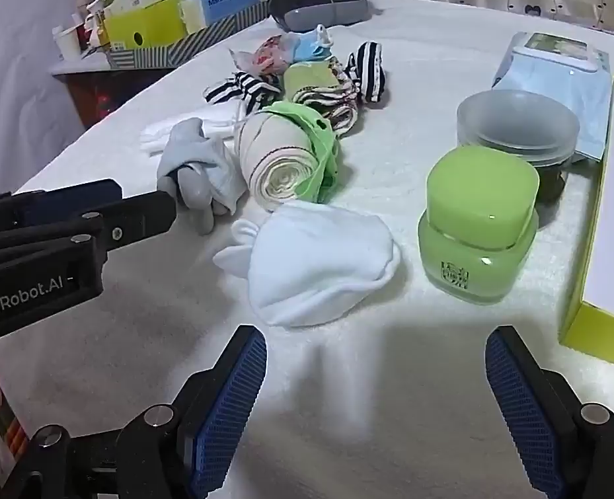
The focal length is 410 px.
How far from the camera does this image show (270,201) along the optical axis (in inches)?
9.83

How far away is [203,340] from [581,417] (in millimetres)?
176

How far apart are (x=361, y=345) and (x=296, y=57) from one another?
0.286m

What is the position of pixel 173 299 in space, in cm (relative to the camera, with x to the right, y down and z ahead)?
(-7.8, 2.9, 22.6)

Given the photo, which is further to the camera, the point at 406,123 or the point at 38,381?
the point at 406,123

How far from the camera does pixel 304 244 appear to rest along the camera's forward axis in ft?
0.546

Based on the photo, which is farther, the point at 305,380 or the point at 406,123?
the point at 406,123

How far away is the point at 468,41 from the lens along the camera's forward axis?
1.360 ft

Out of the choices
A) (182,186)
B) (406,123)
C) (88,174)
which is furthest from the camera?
(88,174)

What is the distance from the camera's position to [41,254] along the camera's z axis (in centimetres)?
10.3

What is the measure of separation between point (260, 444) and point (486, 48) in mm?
452

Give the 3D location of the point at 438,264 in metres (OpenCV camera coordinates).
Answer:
(0.060, 0.007, 0.180)

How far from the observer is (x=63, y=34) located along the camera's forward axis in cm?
85.7

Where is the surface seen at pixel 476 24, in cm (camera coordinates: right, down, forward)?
(22.1, -30.7, 45.8)

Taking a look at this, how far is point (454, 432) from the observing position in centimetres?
14.5

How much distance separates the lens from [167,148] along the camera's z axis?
0.262 meters

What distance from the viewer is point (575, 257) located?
7.35 inches

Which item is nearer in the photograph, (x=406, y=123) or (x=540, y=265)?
(x=540, y=265)

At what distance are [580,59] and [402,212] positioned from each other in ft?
0.547

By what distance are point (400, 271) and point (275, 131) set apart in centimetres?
11.5

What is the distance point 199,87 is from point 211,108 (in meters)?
0.133

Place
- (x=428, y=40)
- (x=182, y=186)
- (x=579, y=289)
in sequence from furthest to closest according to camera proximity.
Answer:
(x=428, y=40) > (x=182, y=186) > (x=579, y=289)

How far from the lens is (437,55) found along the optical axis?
396 mm
